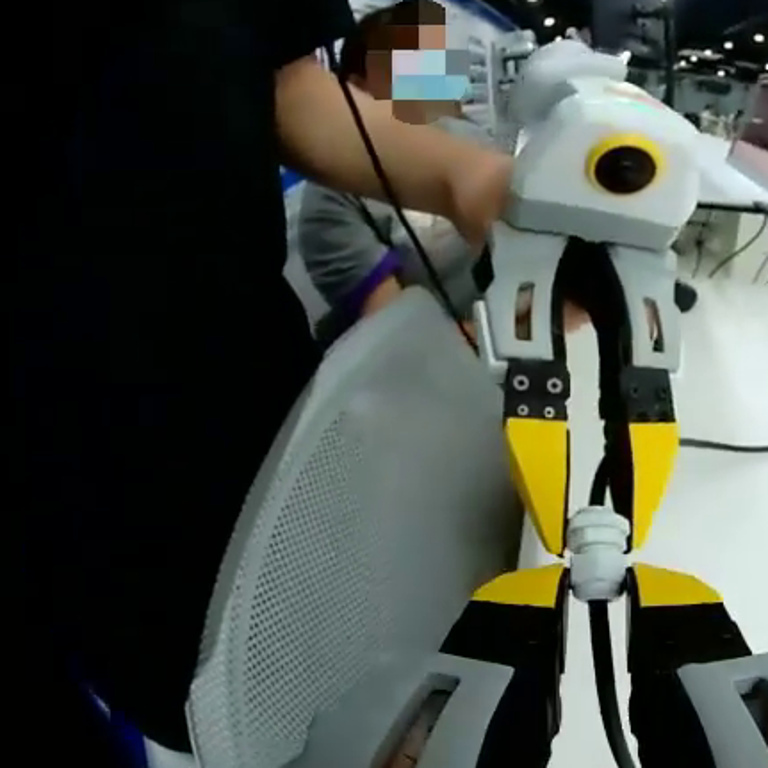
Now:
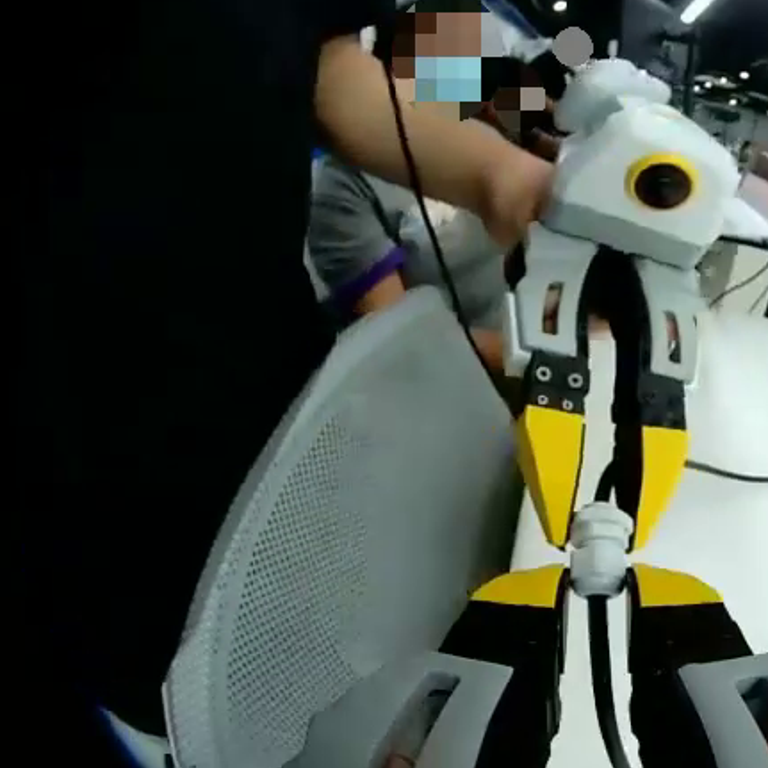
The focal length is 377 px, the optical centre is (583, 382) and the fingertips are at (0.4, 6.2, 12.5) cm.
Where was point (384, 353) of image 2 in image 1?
[375, 359]
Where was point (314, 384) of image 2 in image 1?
[308, 395]
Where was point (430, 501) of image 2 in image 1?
[436, 494]
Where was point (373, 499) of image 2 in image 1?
[379, 499]
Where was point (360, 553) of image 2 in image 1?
[369, 549]
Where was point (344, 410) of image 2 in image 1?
[342, 417]
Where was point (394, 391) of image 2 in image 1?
[391, 393]
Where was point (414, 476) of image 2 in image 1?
[417, 471]
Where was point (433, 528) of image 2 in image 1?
[441, 519]
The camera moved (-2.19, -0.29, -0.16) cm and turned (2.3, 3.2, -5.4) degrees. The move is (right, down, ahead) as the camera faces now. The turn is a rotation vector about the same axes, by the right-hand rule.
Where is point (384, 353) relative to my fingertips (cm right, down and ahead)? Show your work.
Match in image 1: (375, 359)
Lens distortion: too large to triangulate
Estimated depth ≈ 23.7 cm
Right of the camera ≈ -14.0 cm
Down from the camera ≈ -2.0 cm
Offset = (right, down, depth) - fingertips = (-14.0, -2.0, 23.7) - (0.4, 6.2, 12.5) = (-14.4, -8.2, 11.2) cm
Between the fingers? no
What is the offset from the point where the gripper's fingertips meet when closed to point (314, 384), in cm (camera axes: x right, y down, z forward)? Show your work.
Match in image 1: (308, 395)
Lens distortion: too large to triangulate
Estimated depth ≈ 18.2 cm
Right of the camera ≈ -16.0 cm
Down from the camera ≈ 0.1 cm
Offset = (right, down, depth) - fingertips = (-16.0, 0.1, 18.2) - (0.4, 6.2, 12.5) = (-16.4, -6.1, 5.7) cm
Between the fingers? no
